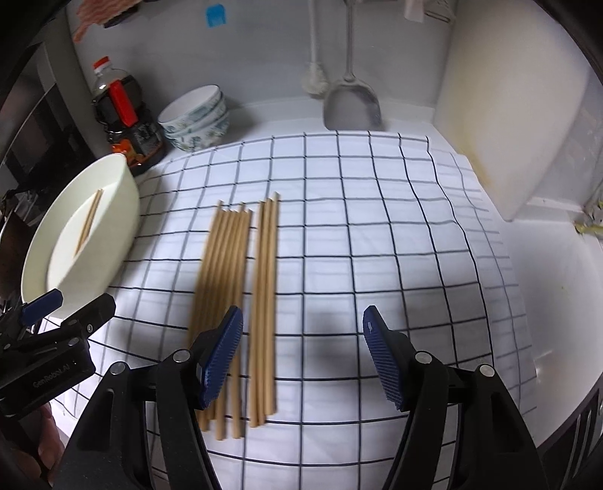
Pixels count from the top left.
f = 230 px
From the lens, the point at 243,414 is about 159 millimetres away.
From the look of it, the point at 456,295 is 198 millimetres from the camera.
From the viewpoint of this photo, the point at 291,394 is 169 millimetres away.
Looking through the camera, the point at 414,142 is about 293 millimetres away.
The Euclidean distance from the point at 378,195 to the point at 291,394 measures 239 millimetres.
The depth of the point at 436,137 is 359 millimetres.
Relative to the camera, the point at 378,195 sits at a depth of 271 millimetres.
